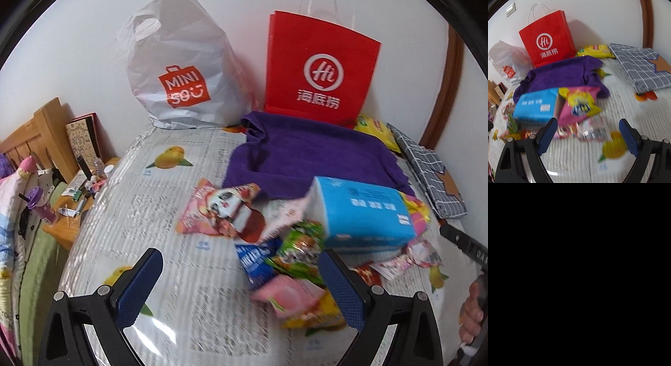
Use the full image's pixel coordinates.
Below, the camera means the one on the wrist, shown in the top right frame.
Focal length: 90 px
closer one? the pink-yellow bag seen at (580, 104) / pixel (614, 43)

the pink-yellow bag seen at (580, 104)

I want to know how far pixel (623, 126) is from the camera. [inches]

approx. 3.6 in

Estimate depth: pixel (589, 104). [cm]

approx. 17.6 cm

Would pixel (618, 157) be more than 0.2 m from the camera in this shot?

no

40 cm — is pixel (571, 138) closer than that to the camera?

yes

